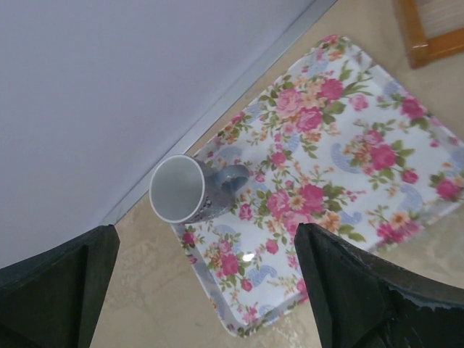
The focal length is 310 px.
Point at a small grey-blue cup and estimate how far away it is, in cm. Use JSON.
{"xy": [191, 190], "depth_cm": 31.4}
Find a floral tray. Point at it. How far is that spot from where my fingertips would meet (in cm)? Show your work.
Where the fingertips would meet: pixel (207, 229), depth ≈ 14.8 cm
Floral tray: pixel (376, 109), depth ≈ 31.5 cm
Forward = object depth - fingertip depth = 31.5 - 14.8 = 16.7 cm
Right of the fingertips ≈ 16.3 cm
Down from the fingertips ≈ -9.4 cm
Total distance = sqrt(forward^2 + right^2 + down^2) = sqrt(16.7^2 + 16.3^2 + (-9.4)^2) = 25.2 cm
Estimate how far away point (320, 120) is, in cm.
34.1
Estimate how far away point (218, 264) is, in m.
0.374
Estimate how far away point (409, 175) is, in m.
0.294
